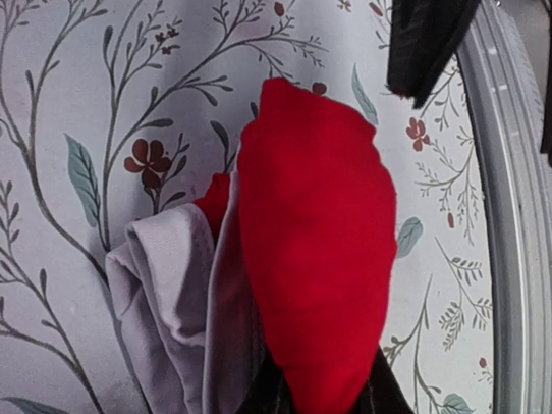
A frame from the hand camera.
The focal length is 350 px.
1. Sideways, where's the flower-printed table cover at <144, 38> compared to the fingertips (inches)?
2.6 inches to the left
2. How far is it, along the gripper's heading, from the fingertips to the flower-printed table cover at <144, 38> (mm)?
56 millimeters
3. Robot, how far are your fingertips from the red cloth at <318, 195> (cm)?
5.0 centimeters
